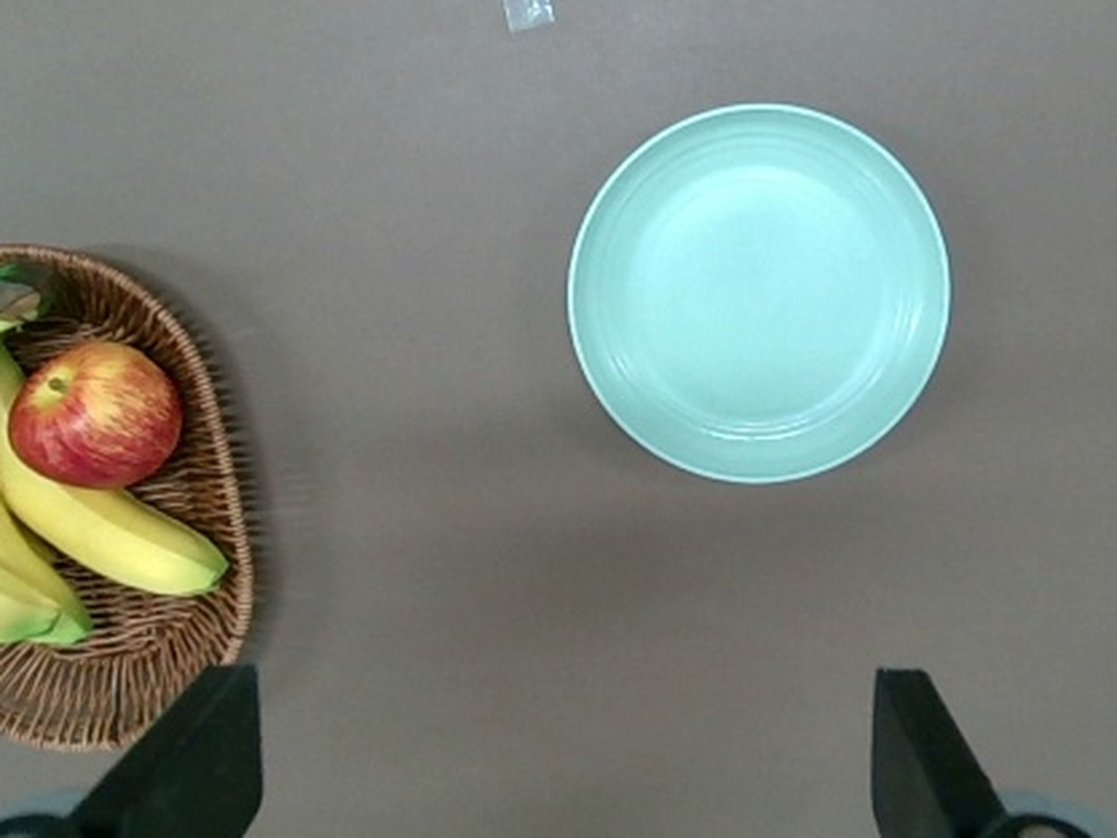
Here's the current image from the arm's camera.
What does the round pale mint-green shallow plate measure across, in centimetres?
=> 19.7 centimeters or so.
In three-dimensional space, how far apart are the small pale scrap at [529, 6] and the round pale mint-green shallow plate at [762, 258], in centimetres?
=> Somewhere around 18.1 centimeters.
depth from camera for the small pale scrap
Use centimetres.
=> Somewhere near 54.7 centimeters.
